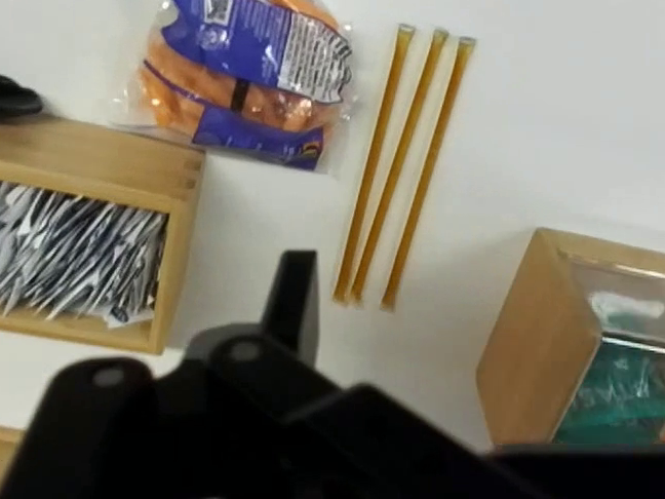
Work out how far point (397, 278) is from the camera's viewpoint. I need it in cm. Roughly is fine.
44 cm

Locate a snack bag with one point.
(258, 62)

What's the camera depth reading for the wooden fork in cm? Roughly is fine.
I can't answer that: there isn't a wooden fork in the photo.

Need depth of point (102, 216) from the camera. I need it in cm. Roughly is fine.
35 cm

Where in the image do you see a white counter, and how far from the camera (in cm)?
(637, 135), 39 cm

